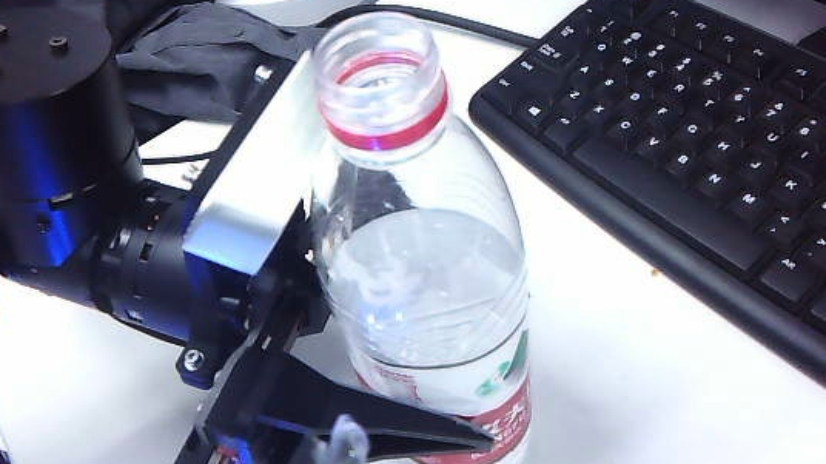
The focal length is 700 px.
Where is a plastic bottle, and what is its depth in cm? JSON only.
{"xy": [418, 239], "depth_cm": 17.9}
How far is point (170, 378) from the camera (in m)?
0.40
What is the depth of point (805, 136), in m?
0.36
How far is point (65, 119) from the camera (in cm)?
22.6
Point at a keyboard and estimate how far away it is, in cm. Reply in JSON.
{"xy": [709, 139], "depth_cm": 37.3}
